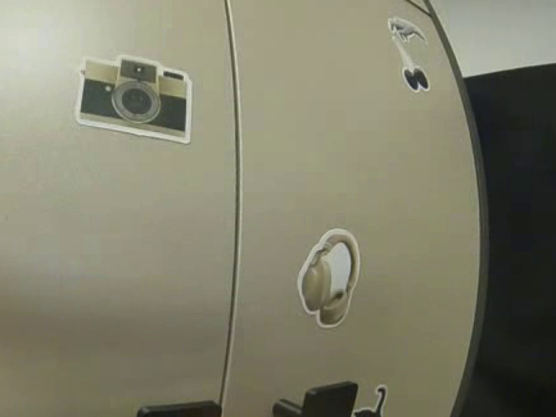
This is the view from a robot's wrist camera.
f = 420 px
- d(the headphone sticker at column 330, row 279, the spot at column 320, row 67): 124 millimeters
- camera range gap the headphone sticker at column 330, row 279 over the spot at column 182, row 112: 35 millimeters
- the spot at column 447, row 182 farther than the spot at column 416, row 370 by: 40 millimeters
